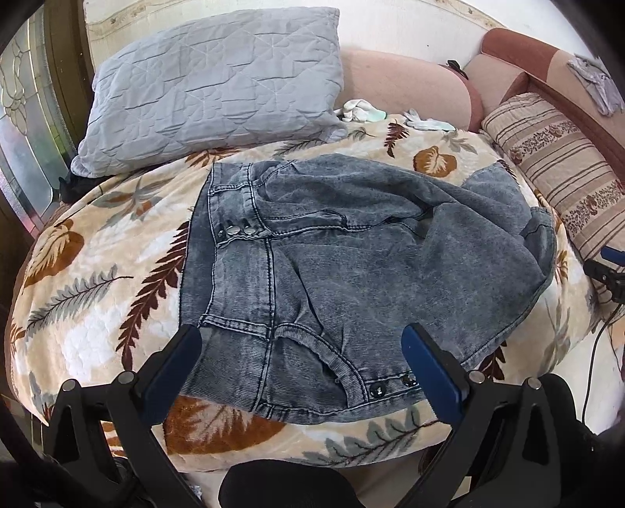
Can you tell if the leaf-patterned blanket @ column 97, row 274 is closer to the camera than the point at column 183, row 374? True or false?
False
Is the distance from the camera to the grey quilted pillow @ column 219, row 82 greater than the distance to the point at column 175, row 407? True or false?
True
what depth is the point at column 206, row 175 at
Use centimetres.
37.5 centimetres
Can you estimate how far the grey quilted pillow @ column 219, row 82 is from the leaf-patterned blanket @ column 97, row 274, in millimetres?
391 millimetres
